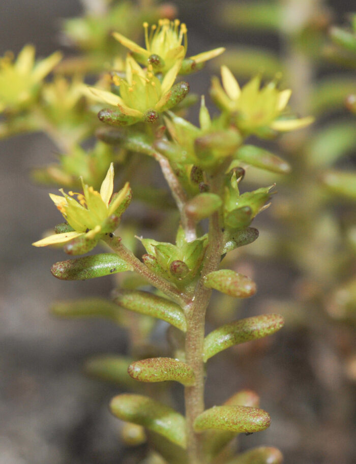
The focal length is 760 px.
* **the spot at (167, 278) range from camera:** 6.3 cm
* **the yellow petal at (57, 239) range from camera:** 6.1 cm
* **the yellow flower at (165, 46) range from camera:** 6.8 cm
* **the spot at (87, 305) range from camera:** 8.5 cm
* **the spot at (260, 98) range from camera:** 5.6 cm
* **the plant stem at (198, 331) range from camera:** 6.3 cm
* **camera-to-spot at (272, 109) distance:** 5.7 cm
